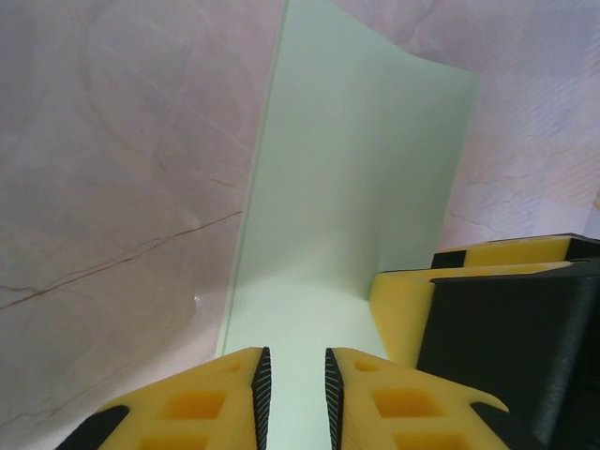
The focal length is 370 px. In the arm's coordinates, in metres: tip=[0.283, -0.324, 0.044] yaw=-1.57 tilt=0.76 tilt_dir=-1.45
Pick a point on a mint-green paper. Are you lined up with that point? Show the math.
Mint-green paper: at (366, 122)
Spot straight below the gripper: (239, 322)
Offset right in the picture ~ 0.052 m
Offset up in the picture ~ 0.055 m
Picture right, in the arm's axes = (cos(yaw), sin(yaw)) = (cos(-1.57), sin(-1.57)) = (0.001, -1.000)
Picture up, in the arm's axes = (-sin(yaw), cos(yaw)) = (1.000, 0.001)
Move = offset right * picture right + offset up * picture up = 0.052 * (0.001, -1.000) + 0.055 * (1.000, 0.001) = (0.055, -0.052) m
Goal = tip + move = (0.283, -0.324) + (0.055, -0.052) = (0.338, -0.376) m
Length of the move = sqrt(0.055**2 + (-0.052)**2) = 0.076 m
Lined up (within 0.02 m)? 0.076 >= 0.02, so no
